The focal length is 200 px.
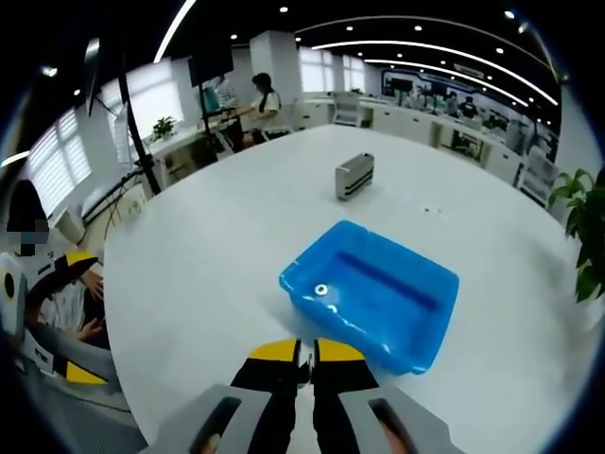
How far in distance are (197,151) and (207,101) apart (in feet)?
3.513

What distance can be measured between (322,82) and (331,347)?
634.9cm

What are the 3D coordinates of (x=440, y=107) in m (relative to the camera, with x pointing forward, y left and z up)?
(3.205, -3.331, 3.347)

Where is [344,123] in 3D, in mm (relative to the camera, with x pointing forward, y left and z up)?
(2493, -578, 1741)

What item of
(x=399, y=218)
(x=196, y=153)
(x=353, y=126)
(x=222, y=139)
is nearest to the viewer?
(x=399, y=218)

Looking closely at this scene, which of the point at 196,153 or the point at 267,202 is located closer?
the point at 267,202

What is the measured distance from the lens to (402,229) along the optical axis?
12.23 inches

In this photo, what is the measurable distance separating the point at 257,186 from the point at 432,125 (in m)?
2.474

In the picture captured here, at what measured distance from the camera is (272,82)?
2.959 meters

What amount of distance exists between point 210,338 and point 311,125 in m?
3.342

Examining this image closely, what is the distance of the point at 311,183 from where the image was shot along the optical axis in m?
0.440

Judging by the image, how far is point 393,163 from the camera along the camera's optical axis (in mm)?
519

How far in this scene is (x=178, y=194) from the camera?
19.31 inches

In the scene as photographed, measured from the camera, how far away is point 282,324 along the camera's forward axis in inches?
8.36

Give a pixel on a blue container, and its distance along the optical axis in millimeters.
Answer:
(369, 294), 229 millimeters

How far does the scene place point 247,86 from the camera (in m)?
3.420

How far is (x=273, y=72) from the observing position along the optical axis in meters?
2.804

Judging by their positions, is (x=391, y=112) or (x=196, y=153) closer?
(x=391, y=112)
